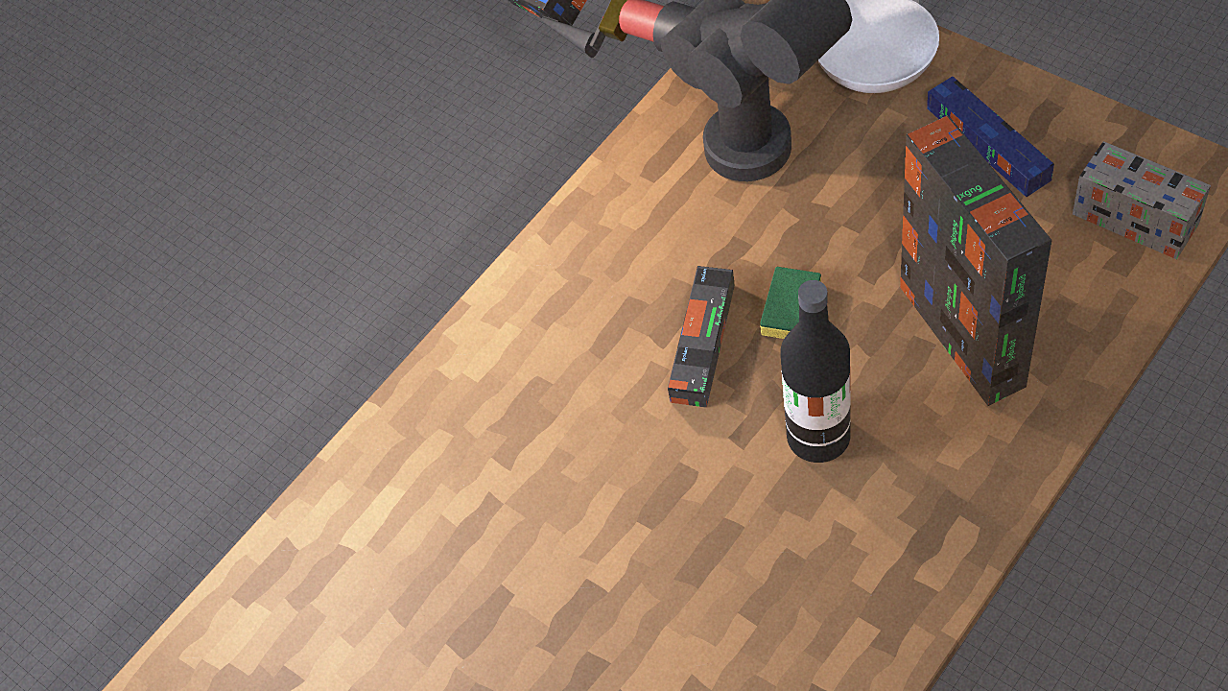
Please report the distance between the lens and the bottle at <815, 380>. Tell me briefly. Approximately 1.71 m.
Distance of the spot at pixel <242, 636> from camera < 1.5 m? no
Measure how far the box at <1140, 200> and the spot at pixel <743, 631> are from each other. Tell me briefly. Approximately 0.71 m.
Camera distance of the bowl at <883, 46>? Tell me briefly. 2.20 m from the camera.
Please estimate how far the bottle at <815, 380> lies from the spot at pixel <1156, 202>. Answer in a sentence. My estimate is 0.52 m.
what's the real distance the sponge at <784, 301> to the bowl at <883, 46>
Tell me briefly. 0.46 m or so.
